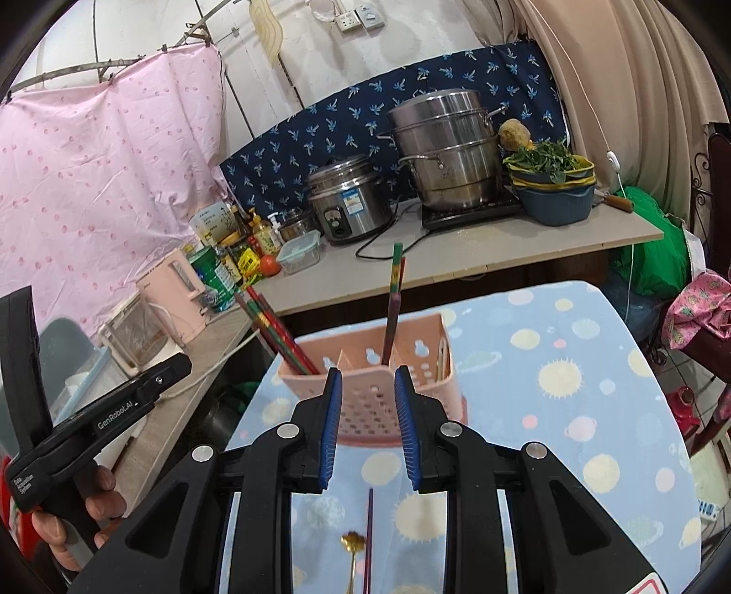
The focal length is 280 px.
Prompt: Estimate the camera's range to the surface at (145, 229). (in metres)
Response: 0.720 metres

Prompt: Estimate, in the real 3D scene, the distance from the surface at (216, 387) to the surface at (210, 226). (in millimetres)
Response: 697 millimetres

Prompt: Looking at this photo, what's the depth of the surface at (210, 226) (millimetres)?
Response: 1029 millimetres

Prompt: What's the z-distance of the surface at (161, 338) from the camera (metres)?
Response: 0.654 metres

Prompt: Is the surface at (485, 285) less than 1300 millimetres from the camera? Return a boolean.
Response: true

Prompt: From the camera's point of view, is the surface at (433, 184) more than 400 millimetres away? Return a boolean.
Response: true

